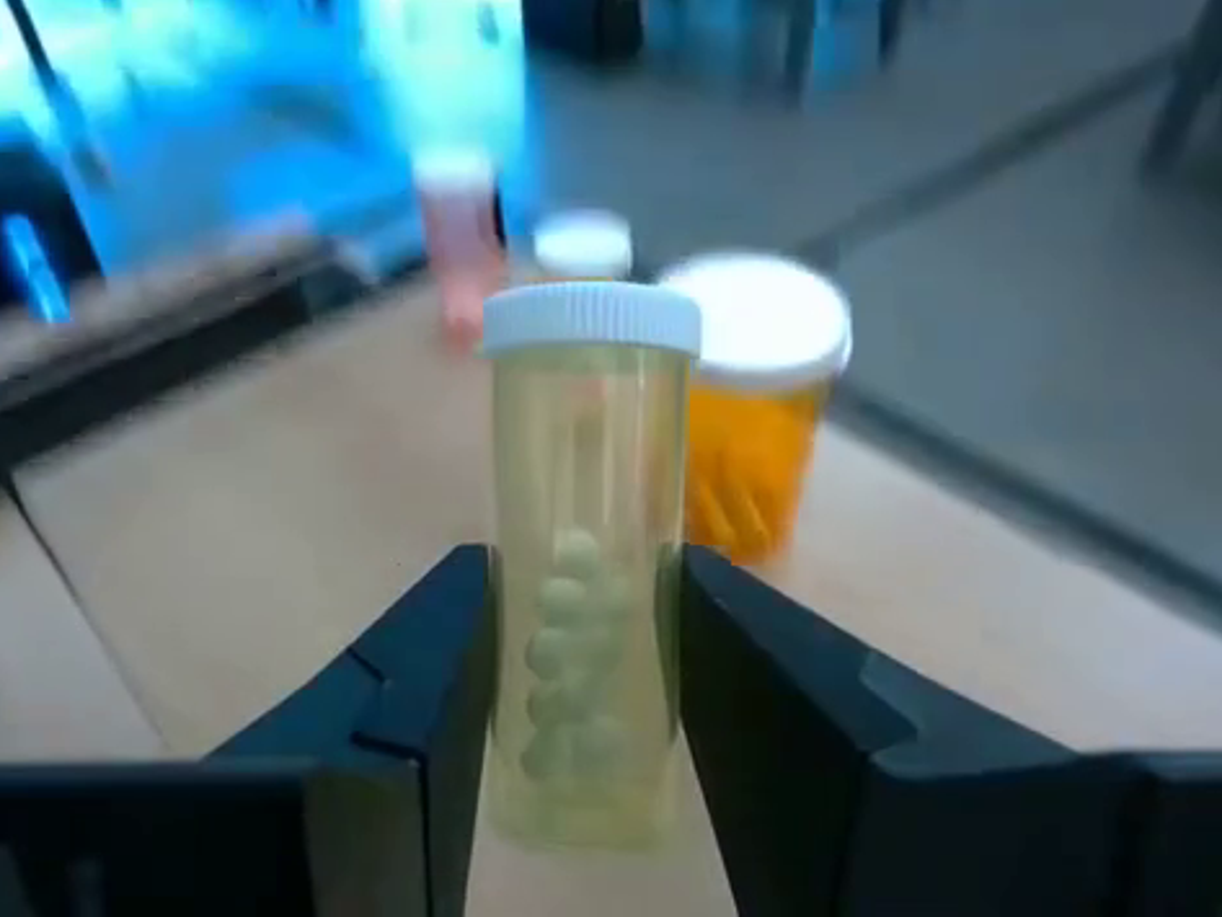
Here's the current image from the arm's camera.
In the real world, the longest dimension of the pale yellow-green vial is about 6.6 cm.
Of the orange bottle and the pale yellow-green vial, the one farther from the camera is the orange bottle.
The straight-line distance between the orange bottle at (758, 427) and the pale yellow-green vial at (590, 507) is 9.9 cm.
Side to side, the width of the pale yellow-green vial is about 2.2 cm.
